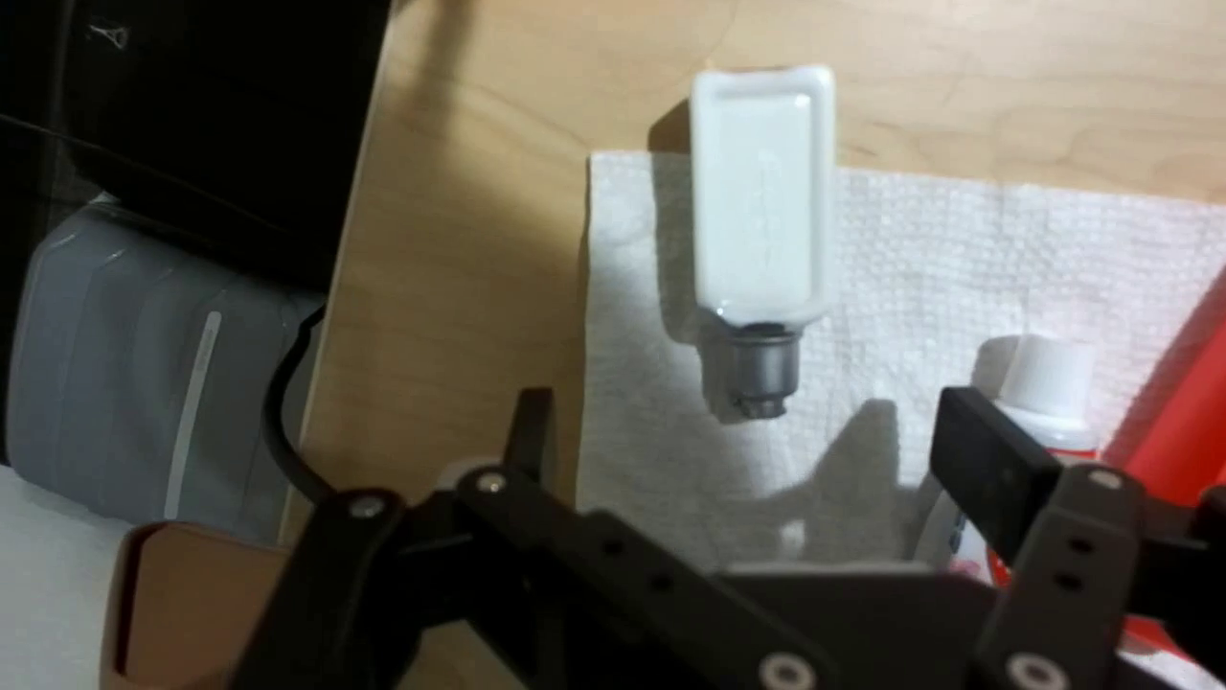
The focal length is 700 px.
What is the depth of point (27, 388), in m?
0.806
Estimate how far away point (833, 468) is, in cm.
18.7
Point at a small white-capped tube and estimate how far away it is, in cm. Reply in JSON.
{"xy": [1050, 384], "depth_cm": 16.3}
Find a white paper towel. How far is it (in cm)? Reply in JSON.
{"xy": [959, 249], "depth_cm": 17.4}
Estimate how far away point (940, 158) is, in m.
0.173
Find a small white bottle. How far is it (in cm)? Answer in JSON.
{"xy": [763, 197], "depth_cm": 15.5}
